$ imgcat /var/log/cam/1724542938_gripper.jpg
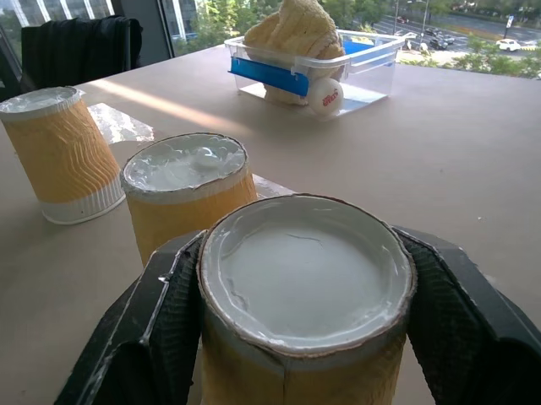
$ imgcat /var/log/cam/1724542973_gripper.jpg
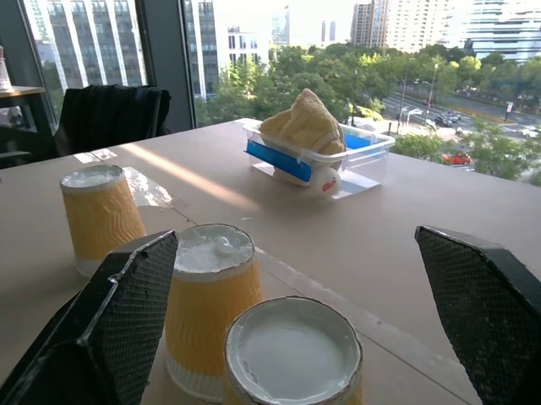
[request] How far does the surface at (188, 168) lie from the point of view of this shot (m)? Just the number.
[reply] 0.57
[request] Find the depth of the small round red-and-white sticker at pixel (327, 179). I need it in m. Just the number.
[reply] 0.43
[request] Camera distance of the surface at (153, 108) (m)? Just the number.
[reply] 1.00
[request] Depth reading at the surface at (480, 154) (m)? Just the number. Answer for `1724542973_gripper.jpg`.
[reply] 0.85
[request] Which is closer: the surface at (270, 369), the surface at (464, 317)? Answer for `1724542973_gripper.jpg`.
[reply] surface at (464, 317)
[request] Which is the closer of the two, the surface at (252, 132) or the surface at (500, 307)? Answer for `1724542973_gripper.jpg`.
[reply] surface at (500, 307)
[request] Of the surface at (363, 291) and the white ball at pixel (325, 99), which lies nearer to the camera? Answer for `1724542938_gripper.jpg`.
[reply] surface at (363, 291)
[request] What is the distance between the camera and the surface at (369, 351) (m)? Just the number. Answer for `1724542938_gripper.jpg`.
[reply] 0.07
